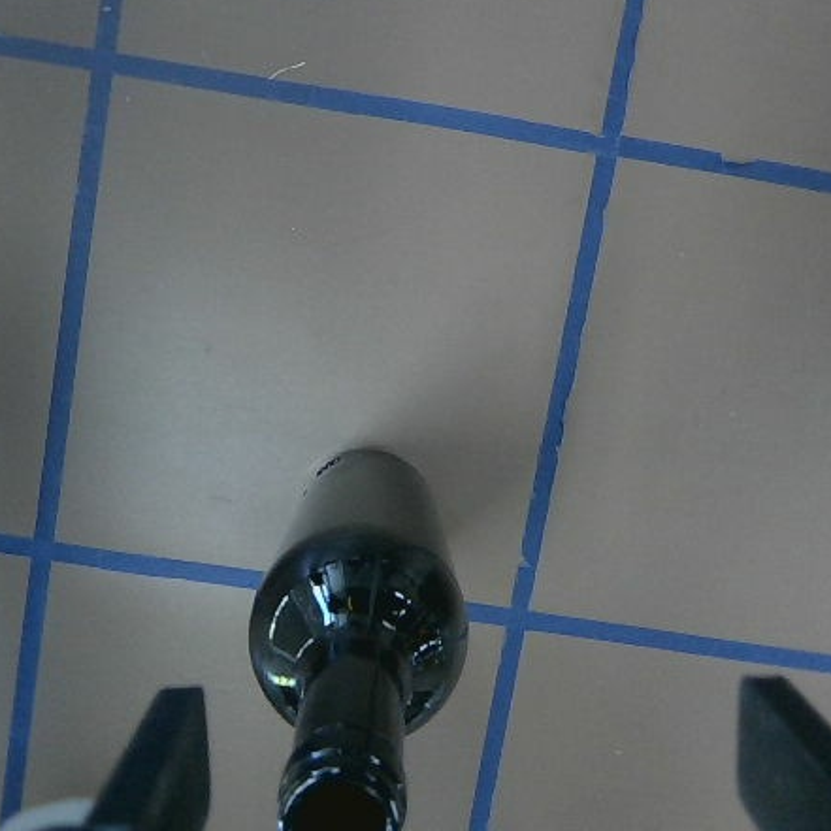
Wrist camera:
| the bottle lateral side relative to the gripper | left |
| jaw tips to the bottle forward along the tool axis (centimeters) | 10.3 |
